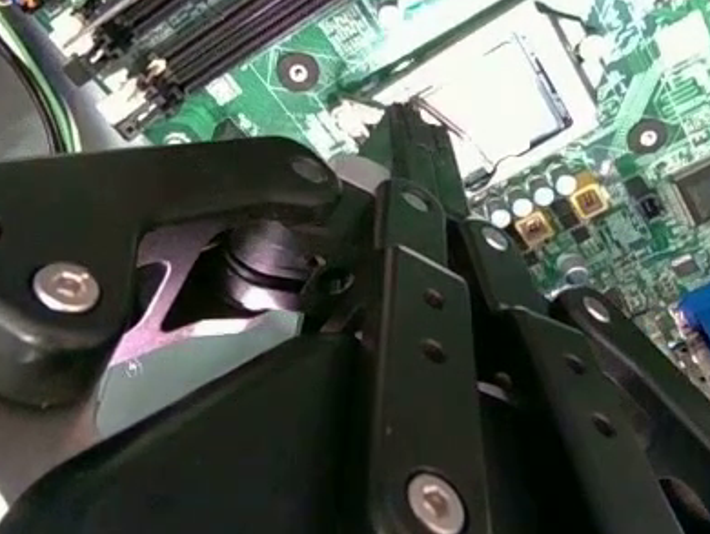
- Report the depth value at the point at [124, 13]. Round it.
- Approx. 18cm.
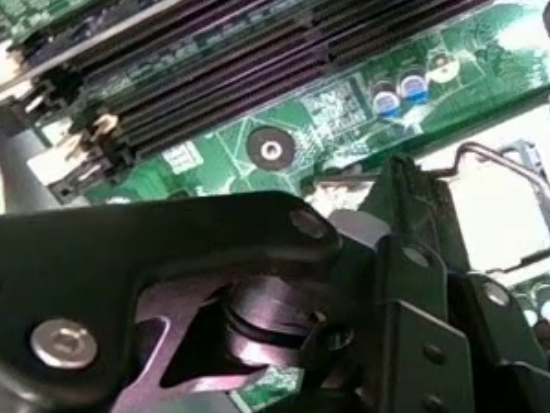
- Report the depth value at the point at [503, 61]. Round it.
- Approx. 16cm.
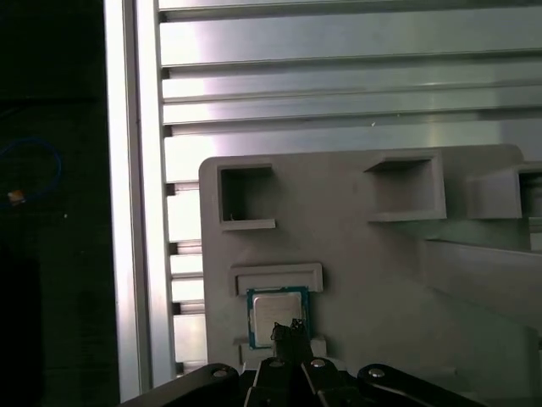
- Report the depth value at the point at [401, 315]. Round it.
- Approx. 22cm.
